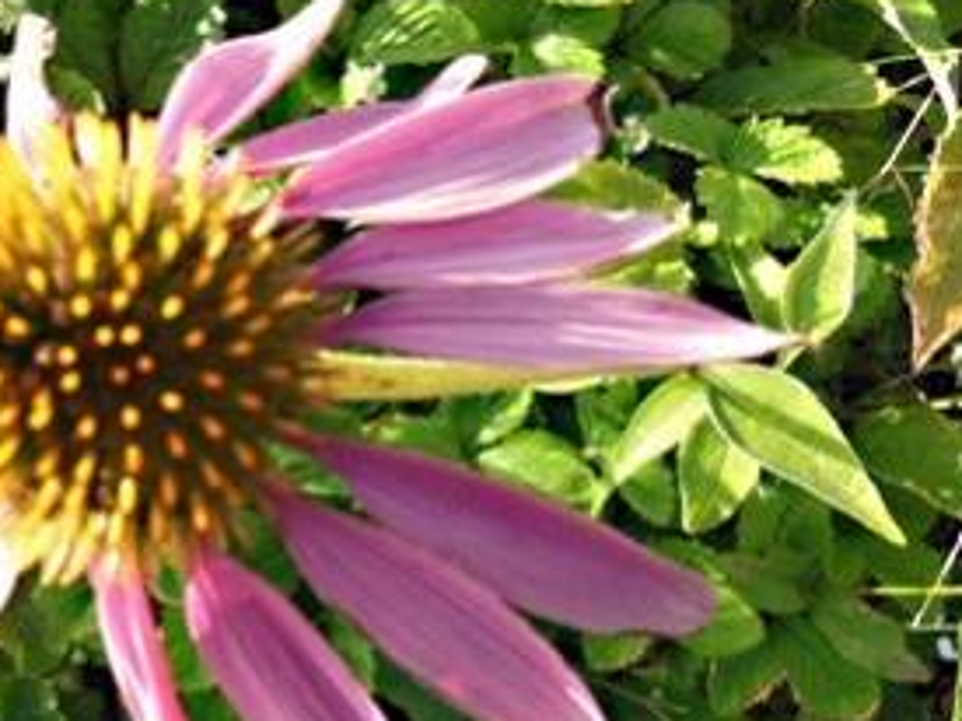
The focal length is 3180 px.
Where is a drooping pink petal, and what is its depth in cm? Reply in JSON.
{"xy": [550, 330], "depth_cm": 24.1}
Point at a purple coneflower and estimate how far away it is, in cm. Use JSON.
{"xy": [225, 362], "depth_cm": 24.2}
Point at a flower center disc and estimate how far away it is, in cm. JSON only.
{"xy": [82, 344], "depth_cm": 23.9}
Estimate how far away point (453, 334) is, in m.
0.245
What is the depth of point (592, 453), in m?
0.297
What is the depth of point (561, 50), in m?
0.302
